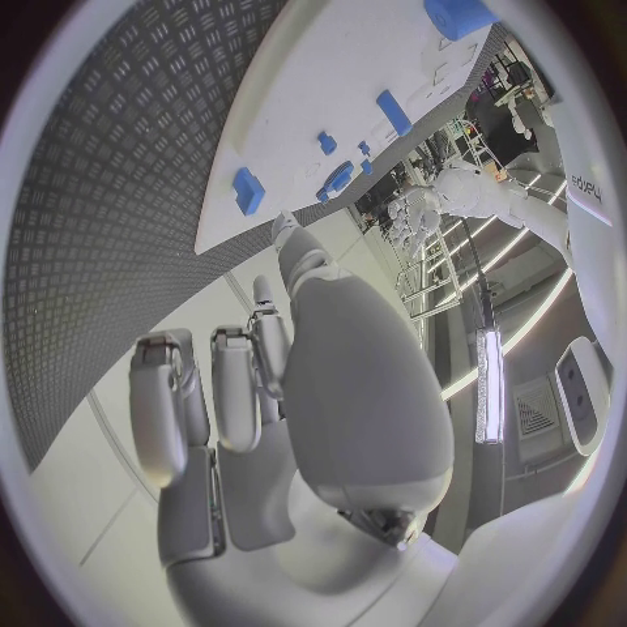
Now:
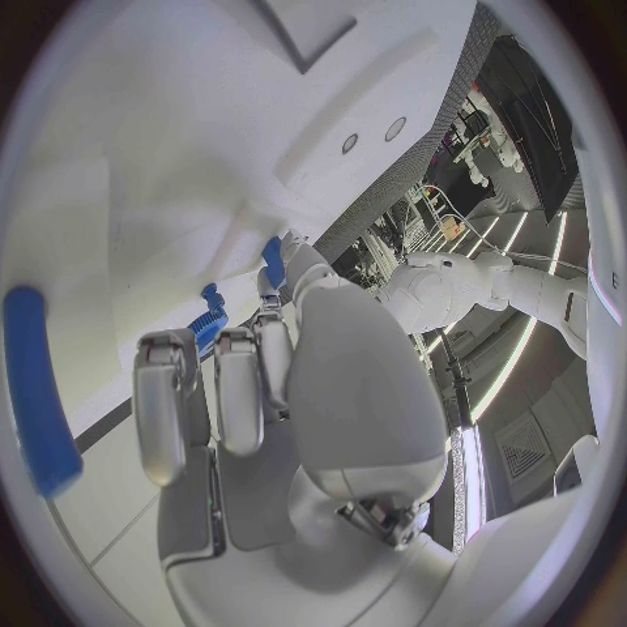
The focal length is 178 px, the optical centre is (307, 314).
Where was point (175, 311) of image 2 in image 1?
[349, 146]
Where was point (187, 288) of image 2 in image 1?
[361, 135]
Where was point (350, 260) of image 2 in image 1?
[388, 187]
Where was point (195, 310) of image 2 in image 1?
[348, 154]
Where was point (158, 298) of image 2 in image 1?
[357, 132]
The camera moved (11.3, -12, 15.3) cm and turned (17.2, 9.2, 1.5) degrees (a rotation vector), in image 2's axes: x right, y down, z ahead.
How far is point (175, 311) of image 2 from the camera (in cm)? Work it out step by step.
In image 1: (349, 146)
Lens distortion: too large to triangulate
Depth: about 10.7 cm
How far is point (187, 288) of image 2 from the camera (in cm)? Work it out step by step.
In image 1: (361, 135)
Lens distortion: too large to triangulate
Depth: about 10.0 cm
